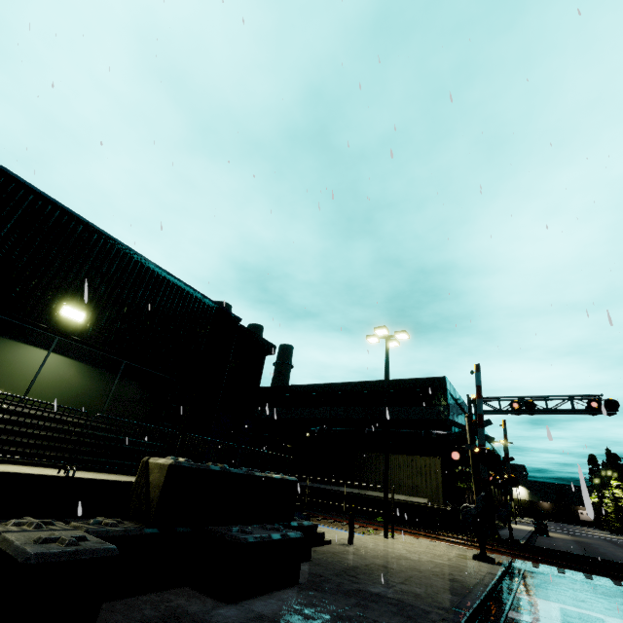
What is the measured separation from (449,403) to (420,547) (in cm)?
1517

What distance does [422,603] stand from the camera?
6047 millimetres

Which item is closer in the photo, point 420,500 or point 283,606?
point 283,606

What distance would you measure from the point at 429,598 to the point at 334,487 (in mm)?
17555

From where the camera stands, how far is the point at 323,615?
4844 mm

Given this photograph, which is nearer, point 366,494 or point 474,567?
point 474,567

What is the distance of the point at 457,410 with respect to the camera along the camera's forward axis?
29562mm

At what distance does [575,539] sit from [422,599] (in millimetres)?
42353

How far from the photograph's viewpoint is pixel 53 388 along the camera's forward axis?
256 inches

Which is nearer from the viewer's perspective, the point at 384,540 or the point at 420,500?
the point at 384,540

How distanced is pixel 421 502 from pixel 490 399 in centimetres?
941

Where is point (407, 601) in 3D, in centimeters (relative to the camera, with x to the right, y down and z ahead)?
(186, 561, 604)

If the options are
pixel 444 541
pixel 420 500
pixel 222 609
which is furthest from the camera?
pixel 420 500

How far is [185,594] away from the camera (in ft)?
16.2

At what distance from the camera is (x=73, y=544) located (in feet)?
11.6

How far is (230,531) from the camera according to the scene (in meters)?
5.57

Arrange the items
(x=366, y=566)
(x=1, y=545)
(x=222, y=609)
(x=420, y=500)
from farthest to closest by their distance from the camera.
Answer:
(x=420, y=500) > (x=366, y=566) > (x=222, y=609) > (x=1, y=545)

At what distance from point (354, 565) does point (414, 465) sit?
13915 millimetres

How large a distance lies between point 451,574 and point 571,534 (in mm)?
50910

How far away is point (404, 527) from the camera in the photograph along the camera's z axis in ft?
57.1

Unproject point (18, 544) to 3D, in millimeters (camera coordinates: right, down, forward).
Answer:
(-3131, 2495, 3334)

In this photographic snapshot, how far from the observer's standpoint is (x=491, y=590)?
786cm

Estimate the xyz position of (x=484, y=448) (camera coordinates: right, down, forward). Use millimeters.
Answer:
(7142, 5653, 12875)
